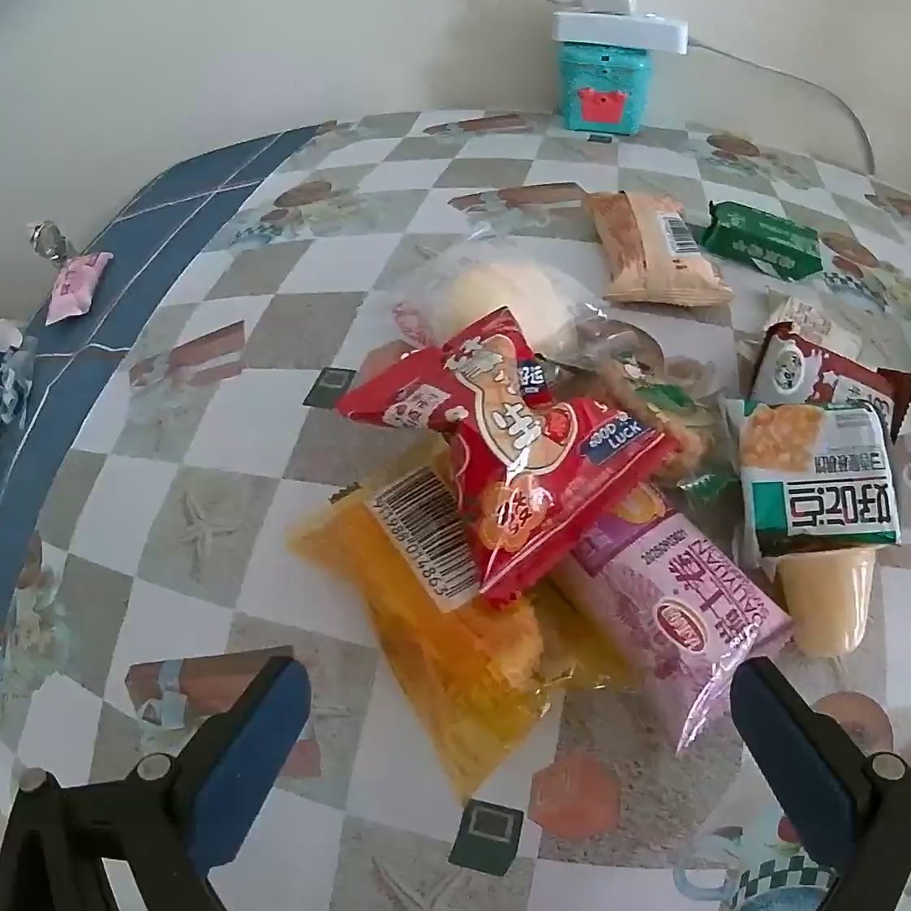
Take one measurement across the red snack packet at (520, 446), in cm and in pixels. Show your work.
Actual size ≈ 7.1 cm
Edge pixels: (442, 345), (585, 529)
Size in pixels = √((585 - 442)² + (529 - 345)²) = 233 px
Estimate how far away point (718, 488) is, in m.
0.17
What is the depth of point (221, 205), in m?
0.34
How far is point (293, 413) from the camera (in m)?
0.22
